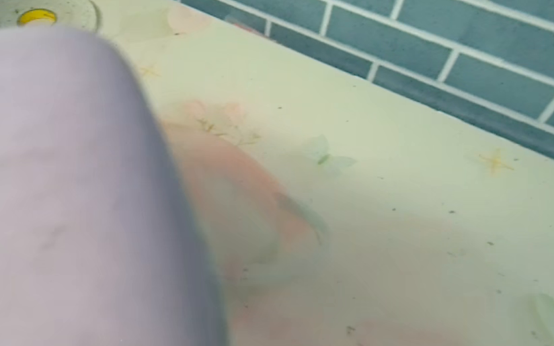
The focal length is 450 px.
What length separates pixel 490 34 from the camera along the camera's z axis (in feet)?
1.47

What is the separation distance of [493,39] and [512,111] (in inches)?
2.70

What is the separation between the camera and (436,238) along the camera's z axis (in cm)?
38.9

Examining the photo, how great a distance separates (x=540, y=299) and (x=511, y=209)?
7.8cm

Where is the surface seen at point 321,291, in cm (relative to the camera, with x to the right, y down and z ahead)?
(2.9, 8.1, 33.9)

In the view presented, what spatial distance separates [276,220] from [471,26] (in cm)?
24.3

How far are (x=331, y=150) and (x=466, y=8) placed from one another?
0.535 ft

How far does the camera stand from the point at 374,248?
37.2 cm

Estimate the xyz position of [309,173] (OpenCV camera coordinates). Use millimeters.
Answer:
(25, 2, 410)

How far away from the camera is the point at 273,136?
16.96 inches

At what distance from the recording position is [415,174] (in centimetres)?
43.0

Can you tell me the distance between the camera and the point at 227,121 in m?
0.43

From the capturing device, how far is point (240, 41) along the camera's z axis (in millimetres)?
515

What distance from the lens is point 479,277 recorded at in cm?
37.3

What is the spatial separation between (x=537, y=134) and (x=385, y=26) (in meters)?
0.17

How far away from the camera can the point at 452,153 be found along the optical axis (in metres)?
0.45

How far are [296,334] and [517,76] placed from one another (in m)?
0.30

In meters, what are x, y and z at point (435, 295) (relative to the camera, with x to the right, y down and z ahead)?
(0.111, 0.084, 0.356)
